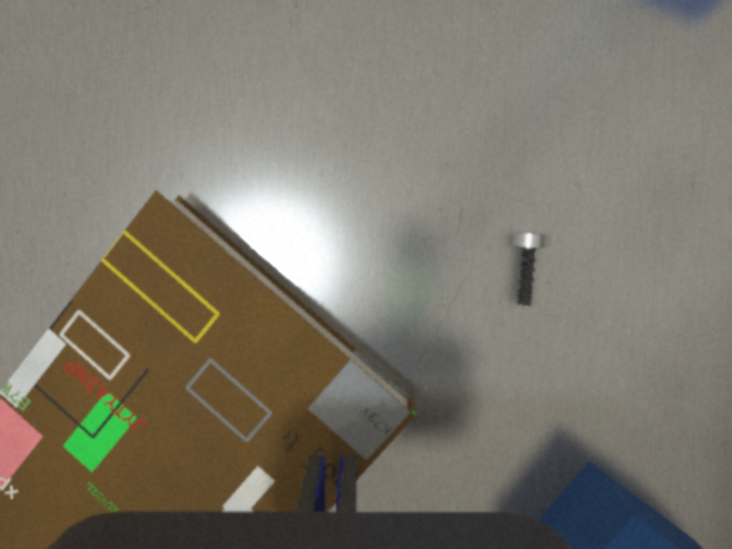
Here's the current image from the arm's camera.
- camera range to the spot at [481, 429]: 7.1 inches
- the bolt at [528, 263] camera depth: 6.6 inches
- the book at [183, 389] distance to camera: 6.8 inches
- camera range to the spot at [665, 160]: 6.6 inches
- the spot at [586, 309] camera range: 6.9 inches
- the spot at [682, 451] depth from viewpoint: 6.9 inches
